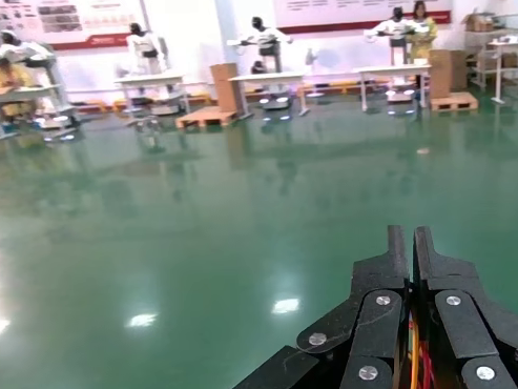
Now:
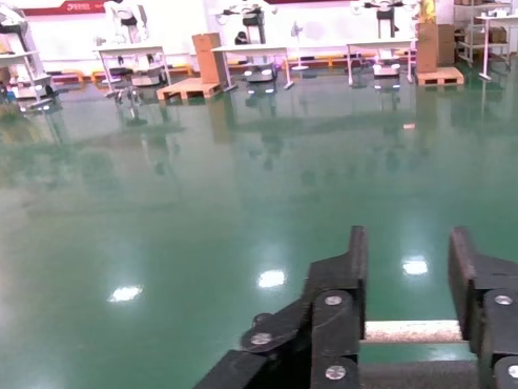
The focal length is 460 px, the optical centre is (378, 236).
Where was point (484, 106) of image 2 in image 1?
[498, 130]
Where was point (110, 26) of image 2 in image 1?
[133, 59]
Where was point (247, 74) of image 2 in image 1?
[263, 101]
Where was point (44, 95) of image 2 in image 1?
[69, 125]
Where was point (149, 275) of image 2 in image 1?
[166, 304]
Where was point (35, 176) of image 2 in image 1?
[58, 204]
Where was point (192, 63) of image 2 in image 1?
[210, 92]
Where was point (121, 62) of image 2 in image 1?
[142, 92]
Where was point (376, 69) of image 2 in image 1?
[390, 95]
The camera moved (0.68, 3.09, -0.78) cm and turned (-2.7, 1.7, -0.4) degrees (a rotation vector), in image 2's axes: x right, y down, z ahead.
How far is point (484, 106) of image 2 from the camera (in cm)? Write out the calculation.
Match in image 1: (498, 130)
Lens distortion: small
Without the rotation = (498, 130) rotated by (2.7, -1.7, 0.4) degrees = (486, 109)
Disparity in y = 109 - 106 = 3 px, too small to triangulate
Depth by eye: about 546.2 cm
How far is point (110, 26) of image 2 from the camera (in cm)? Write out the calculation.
Match in image 1: (133, 59)
Lens distortion: small
Without the rotation = (133, 59) rotated by (2.7, -1.7, 0.4) degrees = (111, 29)
Disparity in y = 29 - 26 = 3 px, too small to triangulate
Depth by eye: about 666.4 cm
